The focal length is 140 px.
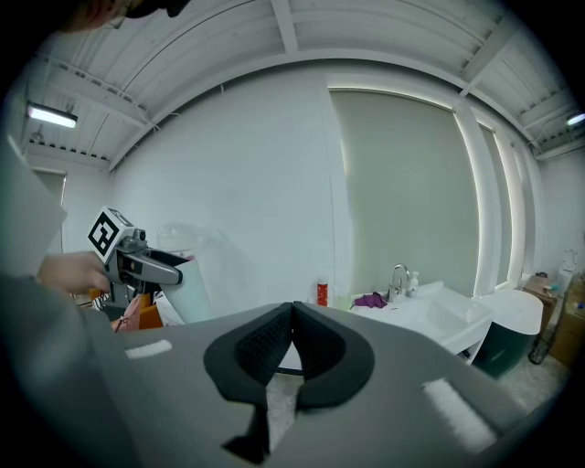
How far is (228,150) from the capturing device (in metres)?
0.907

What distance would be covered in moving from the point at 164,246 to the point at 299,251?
832 millimetres

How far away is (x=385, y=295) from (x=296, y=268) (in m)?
0.596

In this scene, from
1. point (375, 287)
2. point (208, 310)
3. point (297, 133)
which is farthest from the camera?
point (375, 287)

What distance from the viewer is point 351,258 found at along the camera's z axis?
92.4cm

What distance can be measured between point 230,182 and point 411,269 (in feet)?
4.936

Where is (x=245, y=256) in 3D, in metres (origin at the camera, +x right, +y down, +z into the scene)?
(-0.315, 0.154, 0.898)

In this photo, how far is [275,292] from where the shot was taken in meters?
0.870

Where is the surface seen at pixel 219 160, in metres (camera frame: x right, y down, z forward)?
(-0.555, -0.564, 0.919)

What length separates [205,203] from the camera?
3.104 ft

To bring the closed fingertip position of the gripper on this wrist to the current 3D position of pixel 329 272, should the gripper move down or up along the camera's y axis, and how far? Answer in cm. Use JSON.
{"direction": "down", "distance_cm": 18.6}

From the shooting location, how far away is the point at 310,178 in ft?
2.669

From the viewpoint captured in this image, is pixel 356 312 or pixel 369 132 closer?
pixel 356 312

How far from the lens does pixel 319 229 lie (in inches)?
32.02

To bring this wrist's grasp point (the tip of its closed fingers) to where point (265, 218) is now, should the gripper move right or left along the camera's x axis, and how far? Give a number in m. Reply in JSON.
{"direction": "left", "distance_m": 0.162}

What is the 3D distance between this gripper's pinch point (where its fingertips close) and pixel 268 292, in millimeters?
856

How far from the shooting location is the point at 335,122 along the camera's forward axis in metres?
0.775

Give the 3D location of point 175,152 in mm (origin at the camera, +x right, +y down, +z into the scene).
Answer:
(-1159, -814, 1016)

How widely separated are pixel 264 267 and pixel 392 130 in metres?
1.503

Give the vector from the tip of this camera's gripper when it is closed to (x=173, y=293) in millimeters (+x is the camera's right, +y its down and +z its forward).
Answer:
(-180, 42, 61)

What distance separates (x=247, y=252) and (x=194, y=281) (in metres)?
0.717

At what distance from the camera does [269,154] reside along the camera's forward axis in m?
0.853

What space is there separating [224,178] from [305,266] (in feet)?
2.758

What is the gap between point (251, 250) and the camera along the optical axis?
0.889 metres

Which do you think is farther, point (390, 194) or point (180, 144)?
point (180, 144)

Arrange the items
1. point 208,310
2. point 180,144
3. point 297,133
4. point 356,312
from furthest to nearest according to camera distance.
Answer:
1. point 180,144
2. point 297,133
3. point 356,312
4. point 208,310
